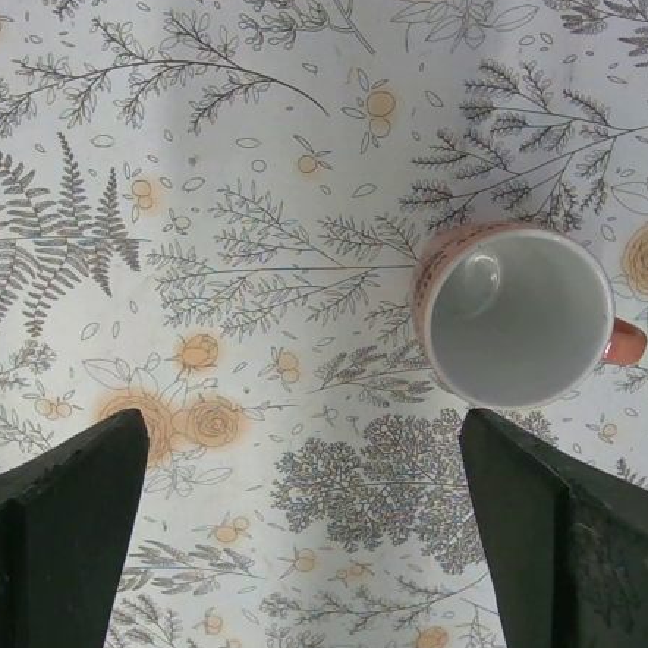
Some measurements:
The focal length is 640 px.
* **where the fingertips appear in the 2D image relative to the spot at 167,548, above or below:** above
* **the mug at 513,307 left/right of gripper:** right
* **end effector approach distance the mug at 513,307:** 12.1cm
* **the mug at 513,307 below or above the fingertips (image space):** above
